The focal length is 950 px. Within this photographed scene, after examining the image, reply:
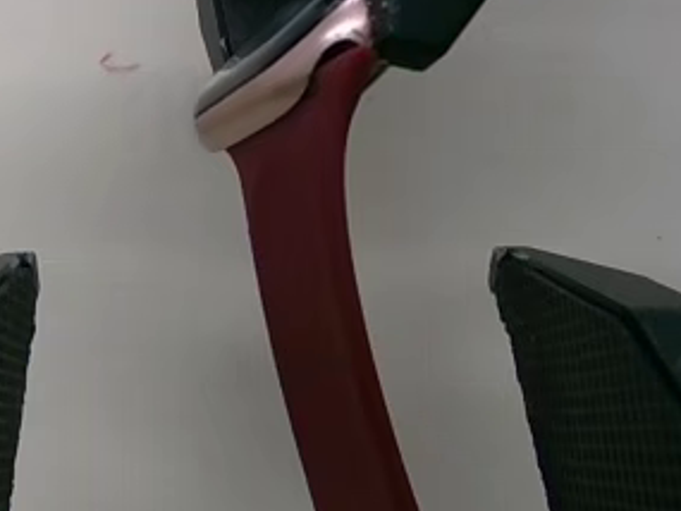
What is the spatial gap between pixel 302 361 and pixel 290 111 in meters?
0.028

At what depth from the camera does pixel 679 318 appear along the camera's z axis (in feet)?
0.258

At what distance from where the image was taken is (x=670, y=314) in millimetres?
79

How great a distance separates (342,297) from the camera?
4.03 inches

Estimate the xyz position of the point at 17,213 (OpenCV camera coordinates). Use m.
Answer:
(-0.081, -0.010, 0.227)

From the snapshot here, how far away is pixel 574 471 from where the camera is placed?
9.0 centimetres

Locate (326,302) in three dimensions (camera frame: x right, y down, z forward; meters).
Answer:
(-0.002, 0.005, 0.103)

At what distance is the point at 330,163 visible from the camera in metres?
0.098

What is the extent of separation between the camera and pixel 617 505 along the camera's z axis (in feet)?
0.267

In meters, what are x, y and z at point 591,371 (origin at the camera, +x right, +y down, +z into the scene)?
(0.021, 0.010, 0.085)

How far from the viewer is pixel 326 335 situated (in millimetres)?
104

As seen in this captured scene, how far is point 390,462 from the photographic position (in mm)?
104

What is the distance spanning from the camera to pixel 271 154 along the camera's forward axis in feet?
0.337
